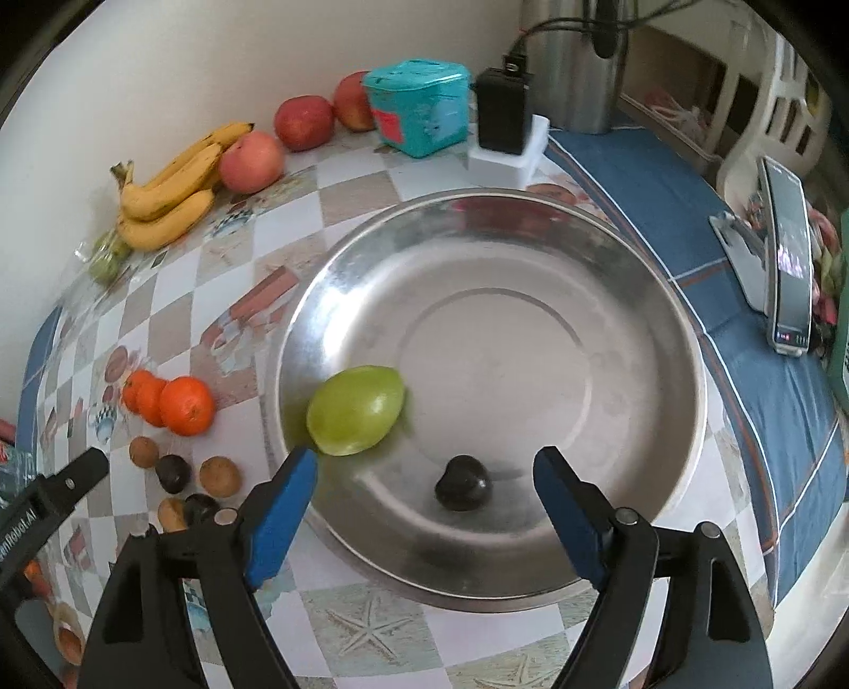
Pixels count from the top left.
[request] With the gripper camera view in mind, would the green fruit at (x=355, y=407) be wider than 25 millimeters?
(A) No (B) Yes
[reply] B
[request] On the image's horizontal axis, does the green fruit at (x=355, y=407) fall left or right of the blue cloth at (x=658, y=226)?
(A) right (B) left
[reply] B
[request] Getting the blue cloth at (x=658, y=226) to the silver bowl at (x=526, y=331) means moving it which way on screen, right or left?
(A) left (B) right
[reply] A
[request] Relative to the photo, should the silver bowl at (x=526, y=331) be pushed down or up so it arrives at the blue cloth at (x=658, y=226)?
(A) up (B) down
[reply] A
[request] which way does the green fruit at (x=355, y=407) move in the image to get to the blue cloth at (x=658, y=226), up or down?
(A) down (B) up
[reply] B
